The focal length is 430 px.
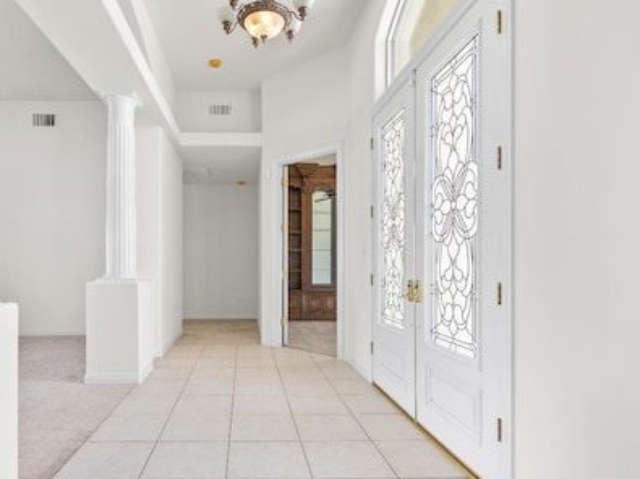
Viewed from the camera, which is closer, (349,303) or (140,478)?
(140,478)

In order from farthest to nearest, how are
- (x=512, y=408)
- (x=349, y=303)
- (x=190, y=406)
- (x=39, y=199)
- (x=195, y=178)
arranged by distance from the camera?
1. (x=195, y=178)
2. (x=39, y=199)
3. (x=349, y=303)
4. (x=190, y=406)
5. (x=512, y=408)

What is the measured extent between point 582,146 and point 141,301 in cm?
368

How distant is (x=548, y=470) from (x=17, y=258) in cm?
715

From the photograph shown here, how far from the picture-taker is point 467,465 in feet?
8.04

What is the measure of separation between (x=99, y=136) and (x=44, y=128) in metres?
0.89

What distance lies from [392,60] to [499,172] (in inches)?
94.9

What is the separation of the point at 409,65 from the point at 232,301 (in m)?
6.56

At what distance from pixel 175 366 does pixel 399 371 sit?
99.3 inches

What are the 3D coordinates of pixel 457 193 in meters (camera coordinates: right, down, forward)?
(0.78, -0.26, 2.71)

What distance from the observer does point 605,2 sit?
168 centimetres

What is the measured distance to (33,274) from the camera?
613 cm

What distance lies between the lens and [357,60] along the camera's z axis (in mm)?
4893

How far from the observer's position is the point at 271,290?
19.3 ft

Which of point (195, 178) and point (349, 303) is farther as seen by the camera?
point (195, 178)

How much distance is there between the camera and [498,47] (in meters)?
2.27

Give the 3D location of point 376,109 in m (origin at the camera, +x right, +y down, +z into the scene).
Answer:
(0.48, -1.19, 4.17)

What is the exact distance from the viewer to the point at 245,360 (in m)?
5.00

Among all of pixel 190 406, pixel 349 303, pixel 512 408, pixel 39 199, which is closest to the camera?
pixel 512 408

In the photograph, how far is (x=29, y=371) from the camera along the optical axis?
4106mm

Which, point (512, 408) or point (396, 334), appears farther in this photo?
point (396, 334)

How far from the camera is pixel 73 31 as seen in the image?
303cm

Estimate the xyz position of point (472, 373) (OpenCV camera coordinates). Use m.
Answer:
(0.80, 0.73, 2.42)
